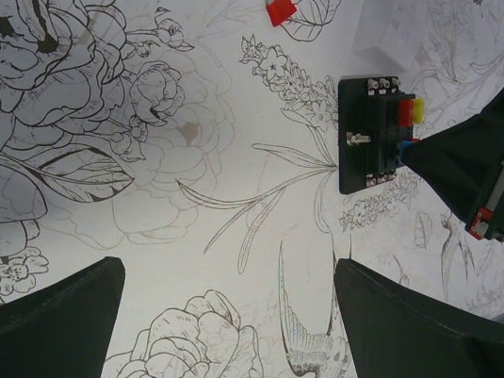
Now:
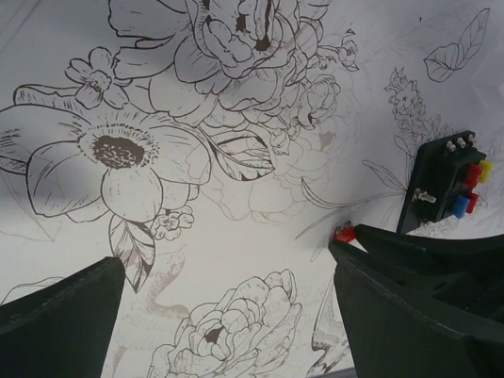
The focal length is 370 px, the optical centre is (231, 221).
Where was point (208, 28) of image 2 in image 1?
out of view
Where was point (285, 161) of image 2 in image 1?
[145, 167]
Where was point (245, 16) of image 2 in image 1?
[7, 19]
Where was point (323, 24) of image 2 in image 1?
[121, 9]
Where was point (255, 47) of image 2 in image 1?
[39, 50]
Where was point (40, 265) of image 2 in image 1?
out of view
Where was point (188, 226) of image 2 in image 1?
[44, 270]
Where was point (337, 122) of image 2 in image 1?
[195, 109]
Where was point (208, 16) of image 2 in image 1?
out of view
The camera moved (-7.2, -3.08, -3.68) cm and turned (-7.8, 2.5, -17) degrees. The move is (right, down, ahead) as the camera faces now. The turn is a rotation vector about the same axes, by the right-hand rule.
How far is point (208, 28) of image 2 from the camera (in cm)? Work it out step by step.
Same point in image 1: out of view, so can't triangulate
Depth by eye ≈ 16.1 cm
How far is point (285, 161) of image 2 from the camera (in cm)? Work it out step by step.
Same point in image 1: (145, 167)
Lens distortion: small
With the camera's turn undone = (145, 167) rotated by (7.8, -2.5, 17) degrees = (153, 87)
Shift in x = 153 − 285 = -132 px
Pixels from centre = 153 − 231 = -78 px
Depth = (focal length × move right − pixels from centre × move ahead) ÷ shift = (370 × (-7.2) − (-78) × (-3.68)) ÷ (-132) = (-2664 − 287.04) ÷ (-132) = -2951.04 ÷ (-132) = 22.4 cm
